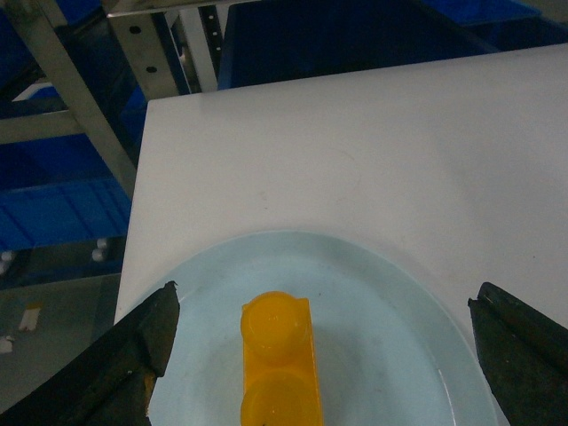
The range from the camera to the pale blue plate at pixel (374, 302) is 199 millimetres.
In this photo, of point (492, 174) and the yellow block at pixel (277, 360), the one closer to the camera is the yellow block at pixel (277, 360).
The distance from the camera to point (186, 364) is 188 millimetres.
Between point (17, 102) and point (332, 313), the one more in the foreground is point (332, 313).
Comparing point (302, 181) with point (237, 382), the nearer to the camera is point (237, 382).
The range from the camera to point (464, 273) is 211 millimetres.
